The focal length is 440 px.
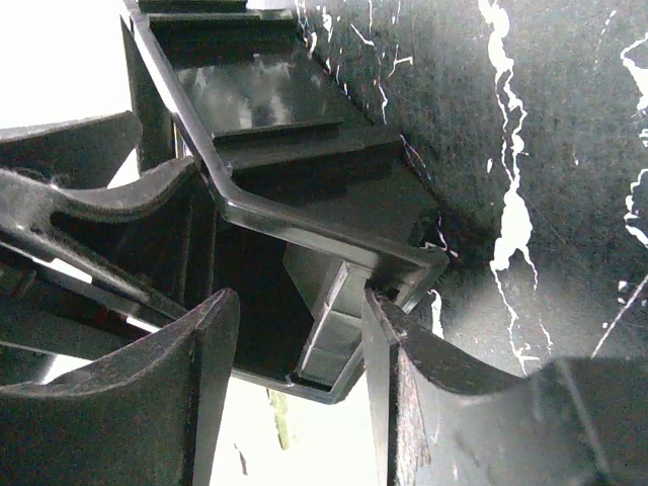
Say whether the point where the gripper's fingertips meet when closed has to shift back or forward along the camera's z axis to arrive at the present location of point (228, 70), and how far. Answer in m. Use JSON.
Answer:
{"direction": "forward", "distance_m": 0.031}

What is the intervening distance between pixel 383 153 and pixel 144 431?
13.0 centimetres

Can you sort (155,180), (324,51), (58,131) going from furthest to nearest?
1. (324,51)
2. (58,131)
3. (155,180)

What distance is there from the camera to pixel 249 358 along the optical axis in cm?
22.0

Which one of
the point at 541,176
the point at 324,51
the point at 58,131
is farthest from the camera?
the point at 324,51

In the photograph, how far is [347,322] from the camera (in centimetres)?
17.1

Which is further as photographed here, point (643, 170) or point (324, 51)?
point (324, 51)

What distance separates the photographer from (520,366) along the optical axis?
0.482ft

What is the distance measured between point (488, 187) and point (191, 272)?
0.375 feet

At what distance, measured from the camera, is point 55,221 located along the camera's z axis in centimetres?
9.9

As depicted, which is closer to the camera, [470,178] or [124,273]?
[124,273]

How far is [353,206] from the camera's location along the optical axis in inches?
5.91

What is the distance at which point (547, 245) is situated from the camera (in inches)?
5.04

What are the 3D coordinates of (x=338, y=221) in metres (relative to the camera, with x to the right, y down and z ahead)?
(0.005, -0.007, 0.143)

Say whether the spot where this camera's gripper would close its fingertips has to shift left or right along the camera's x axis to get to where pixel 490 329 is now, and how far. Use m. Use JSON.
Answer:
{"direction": "right", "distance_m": 0.068}

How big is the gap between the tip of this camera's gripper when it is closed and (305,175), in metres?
0.043

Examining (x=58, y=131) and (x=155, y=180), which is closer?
(x=155, y=180)

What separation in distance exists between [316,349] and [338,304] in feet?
0.117

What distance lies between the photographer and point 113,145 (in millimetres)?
199

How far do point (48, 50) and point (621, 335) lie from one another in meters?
0.497

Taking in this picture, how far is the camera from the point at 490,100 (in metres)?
0.133

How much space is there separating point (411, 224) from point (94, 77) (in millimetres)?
415

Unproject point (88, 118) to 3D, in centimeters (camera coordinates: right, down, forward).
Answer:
(-10.2, -5.4, 18.9)

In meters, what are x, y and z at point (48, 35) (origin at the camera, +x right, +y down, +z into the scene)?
(-0.260, -0.195, 0.409)

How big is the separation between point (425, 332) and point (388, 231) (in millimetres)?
51

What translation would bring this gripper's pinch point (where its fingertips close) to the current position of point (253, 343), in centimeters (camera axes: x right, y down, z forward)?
(-2.8, 3.3, 7.8)

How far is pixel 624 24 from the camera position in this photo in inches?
3.87
